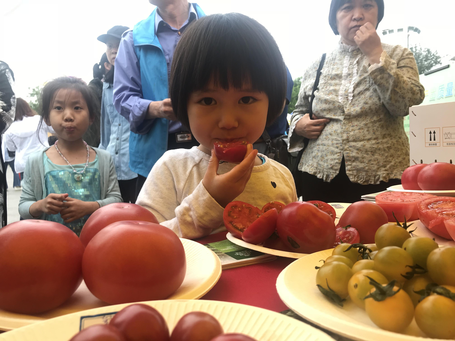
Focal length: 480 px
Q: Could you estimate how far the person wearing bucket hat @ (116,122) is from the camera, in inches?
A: Approximately 97.4 in
